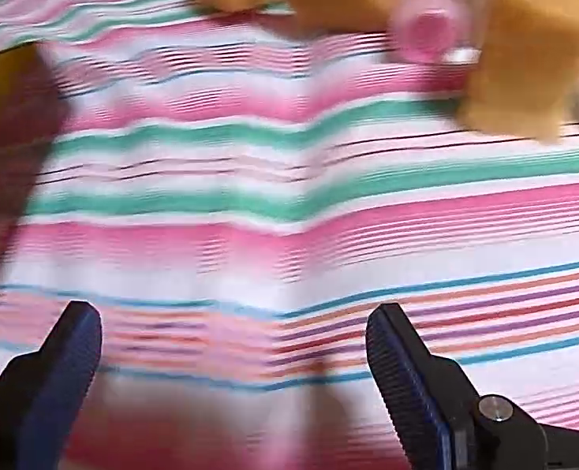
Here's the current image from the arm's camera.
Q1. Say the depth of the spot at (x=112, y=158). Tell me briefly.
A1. The camera depth at the spot at (x=112, y=158) is 243 mm.

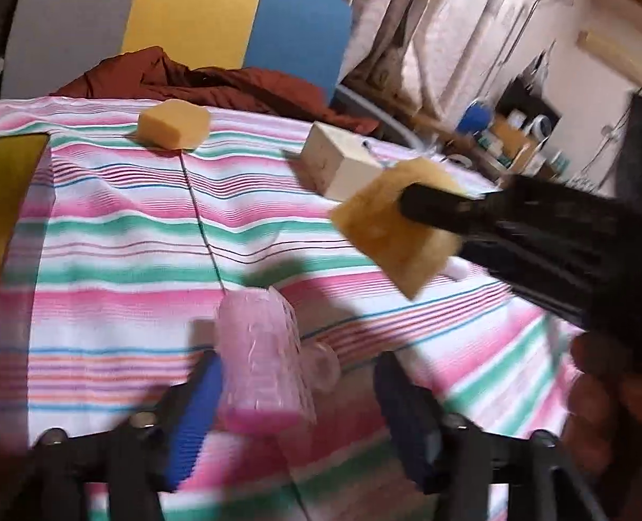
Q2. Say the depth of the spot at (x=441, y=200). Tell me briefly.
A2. The camera depth at the spot at (x=441, y=200) is 128 mm.

